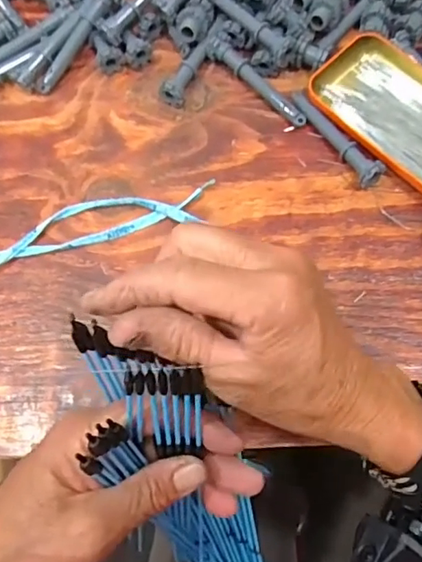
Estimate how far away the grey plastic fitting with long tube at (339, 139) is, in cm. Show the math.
Endpoints: (292, 95), (377, 180)
Physical span ≈ 8.8 cm
Span in the image = √((377 − 292)² + (180 − 95)²) = 120 px
Focal length ≈ 540 px
Distance = focal length × physical span / span in the image = 540 × 8.8 / 120 = 39.6 cm
